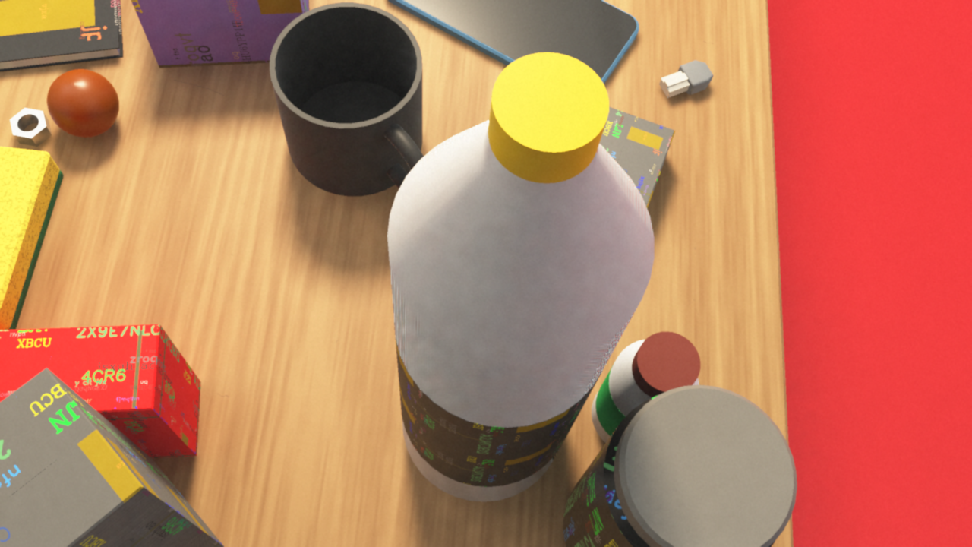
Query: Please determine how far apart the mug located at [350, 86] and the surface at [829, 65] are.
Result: 100.7 cm
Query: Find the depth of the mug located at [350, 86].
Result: 60.6 cm
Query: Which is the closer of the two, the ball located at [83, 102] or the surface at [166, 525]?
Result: The surface at [166, 525]
